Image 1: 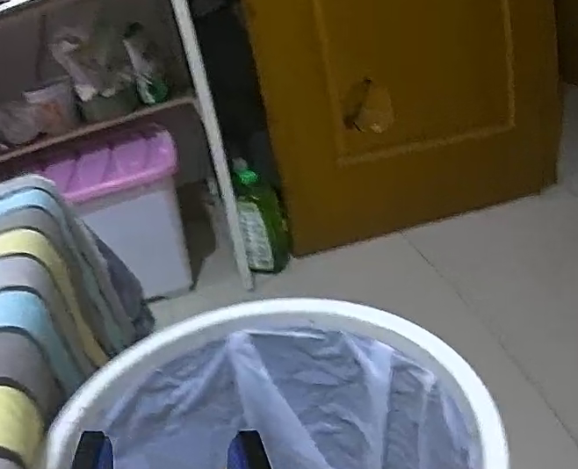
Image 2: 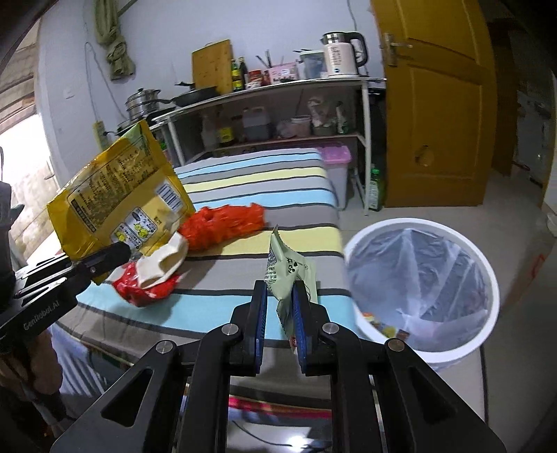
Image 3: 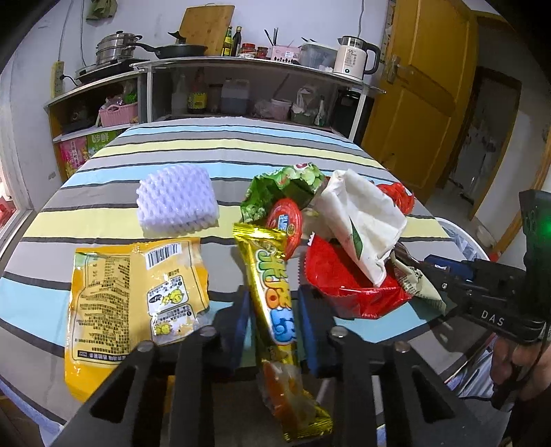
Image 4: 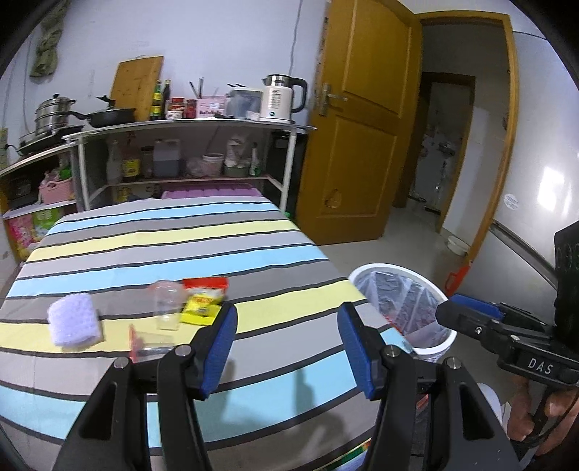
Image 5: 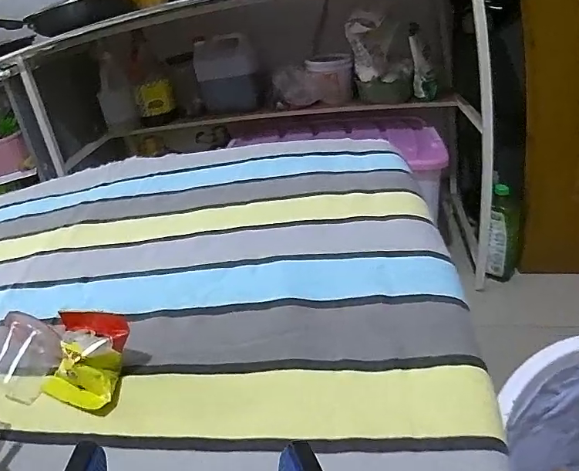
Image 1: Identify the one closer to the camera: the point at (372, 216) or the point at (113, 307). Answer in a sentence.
Between the point at (372, 216) and the point at (113, 307), the one that comes first in depth is the point at (113, 307).
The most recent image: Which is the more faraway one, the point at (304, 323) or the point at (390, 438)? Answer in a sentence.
From the camera's viewpoint, the farther of the point at (304, 323) and the point at (390, 438) is the point at (304, 323).
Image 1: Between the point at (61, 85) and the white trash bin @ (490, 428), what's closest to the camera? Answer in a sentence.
Weighing the point at (61, 85) against the white trash bin @ (490, 428) for camera distance, the nearer is the white trash bin @ (490, 428).
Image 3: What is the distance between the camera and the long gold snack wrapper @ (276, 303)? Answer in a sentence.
Along the camera's viewing axis, the long gold snack wrapper @ (276, 303) is 98 millimeters out.
